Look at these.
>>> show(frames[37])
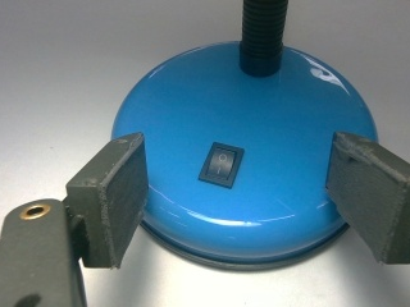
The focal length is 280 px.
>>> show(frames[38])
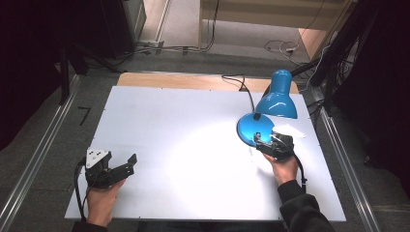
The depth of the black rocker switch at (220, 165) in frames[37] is 12 cm.
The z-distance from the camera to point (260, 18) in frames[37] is 14 cm.
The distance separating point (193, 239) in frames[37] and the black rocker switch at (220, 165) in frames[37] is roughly 3 cm.
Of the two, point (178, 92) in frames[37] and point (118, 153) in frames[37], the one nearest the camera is point (118, 153) in frames[37].
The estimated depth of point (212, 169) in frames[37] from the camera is 12 cm.
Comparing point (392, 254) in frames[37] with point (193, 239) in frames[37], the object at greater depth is point (193, 239) in frames[37].
